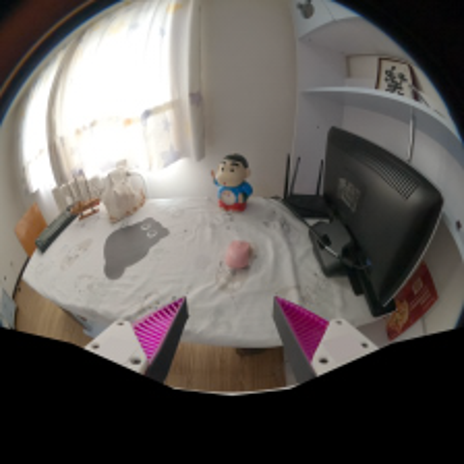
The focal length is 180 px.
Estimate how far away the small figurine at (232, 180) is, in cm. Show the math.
True size ~ 22.0 cm
Endpoints: (226, 155), (239, 210)
Size in the image = sqrt((239 - 226)**2 + (210 - 155)**2) = 57 px
Distance from the camera = focal length * true size / size in the image = 180 * 22.0 / 57 = 69.5 cm
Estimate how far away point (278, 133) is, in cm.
84.0
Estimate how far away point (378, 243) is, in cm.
31.1
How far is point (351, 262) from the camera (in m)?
0.417
